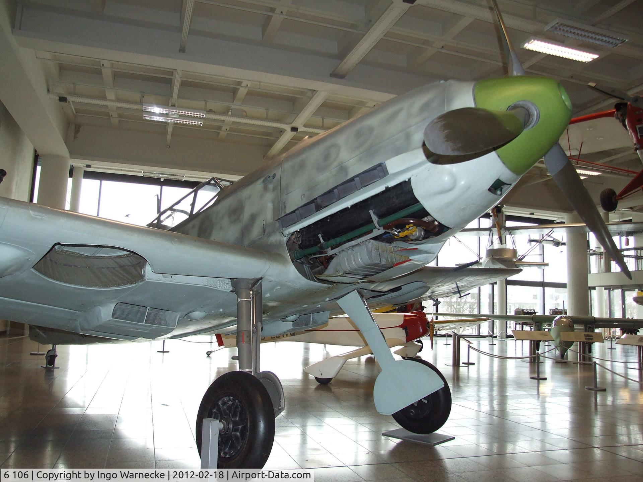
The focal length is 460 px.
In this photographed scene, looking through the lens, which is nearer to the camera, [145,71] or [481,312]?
[145,71]

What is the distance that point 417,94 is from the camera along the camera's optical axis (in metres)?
2.99

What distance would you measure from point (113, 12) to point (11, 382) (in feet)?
23.7

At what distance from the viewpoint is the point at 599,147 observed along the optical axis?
1412 centimetres

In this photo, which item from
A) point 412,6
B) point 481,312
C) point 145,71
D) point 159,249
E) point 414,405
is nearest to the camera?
point 159,249

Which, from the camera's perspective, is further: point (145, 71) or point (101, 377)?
point (145, 71)

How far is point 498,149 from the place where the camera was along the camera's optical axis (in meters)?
2.68

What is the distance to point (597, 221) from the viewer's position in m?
4.13

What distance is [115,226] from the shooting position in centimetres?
300

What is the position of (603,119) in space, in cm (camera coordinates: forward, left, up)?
(1213, -738, 317)

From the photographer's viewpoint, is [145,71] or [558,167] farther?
[145,71]

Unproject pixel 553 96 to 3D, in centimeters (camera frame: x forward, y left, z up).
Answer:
(258, -129, 81)

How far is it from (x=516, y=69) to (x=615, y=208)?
33.1ft

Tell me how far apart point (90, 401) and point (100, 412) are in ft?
2.67

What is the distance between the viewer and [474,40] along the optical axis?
10.3 meters

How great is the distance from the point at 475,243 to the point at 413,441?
78.6ft

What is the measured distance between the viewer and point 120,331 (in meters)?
4.09

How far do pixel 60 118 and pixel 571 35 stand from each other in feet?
46.2

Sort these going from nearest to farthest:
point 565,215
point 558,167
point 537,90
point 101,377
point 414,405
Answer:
point 537,90
point 558,167
point 414,405
point 101,377
point 565,215

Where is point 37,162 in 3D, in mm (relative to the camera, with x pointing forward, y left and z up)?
(18391, 11290, 3116)

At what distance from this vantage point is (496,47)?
10.4m

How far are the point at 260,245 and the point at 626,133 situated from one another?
13.6m

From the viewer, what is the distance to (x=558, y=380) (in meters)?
9.59
